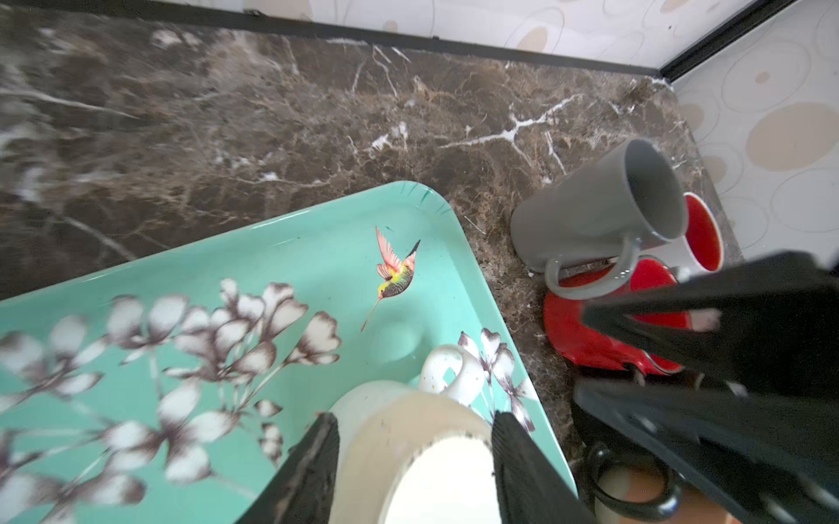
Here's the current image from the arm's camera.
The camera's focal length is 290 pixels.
Operator: If the white mug seen at (688, 259) gets towed away from the middle of the image, which side goes first, left or right?
Robot: Right
Operator: To get the tray seen at (158, 399) more centred, should the arm rotate the camera a bit left?
Robot: Yes
Operator: If this photo were rotated 180 degrees, would the grey mug seen at (613, 210) end up left of centre?
Robot: Yes
